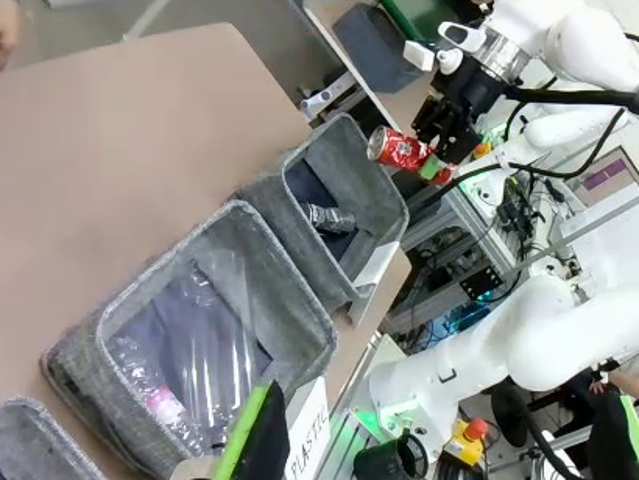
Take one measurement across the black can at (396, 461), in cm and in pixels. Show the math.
Physical span ≈ 12.4 cm
Edge pixels: (357, 478), (424, 451)
Span in the image = sqrt((424 - 357)^2 + (478 - 451)^2) = 72 px
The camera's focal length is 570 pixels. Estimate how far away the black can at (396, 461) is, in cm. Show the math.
Distance from the camera = focal length * physical span / span in the image = 570 * 12.4 / 72 = 98.2 cm
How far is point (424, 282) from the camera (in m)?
2.445
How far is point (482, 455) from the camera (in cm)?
111.1
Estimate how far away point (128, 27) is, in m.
2.051
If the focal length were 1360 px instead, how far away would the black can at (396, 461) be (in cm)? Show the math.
Distance from the camera = focal length * physical span / span in the image = 1360 * 12.4 / 72 = 234.2 cm
